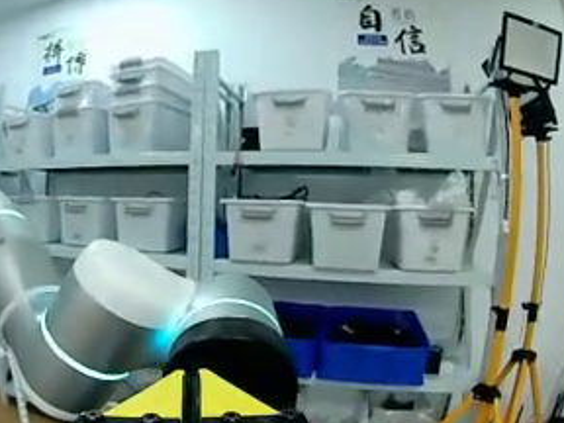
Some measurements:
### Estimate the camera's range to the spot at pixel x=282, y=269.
About 1.505 metres.

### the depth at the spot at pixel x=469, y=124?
About 1.430 metres.

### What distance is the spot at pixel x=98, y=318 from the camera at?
About 0.301 metres.

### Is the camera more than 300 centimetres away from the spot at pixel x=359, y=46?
Nope.

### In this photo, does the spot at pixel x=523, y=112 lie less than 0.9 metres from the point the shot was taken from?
Nope.

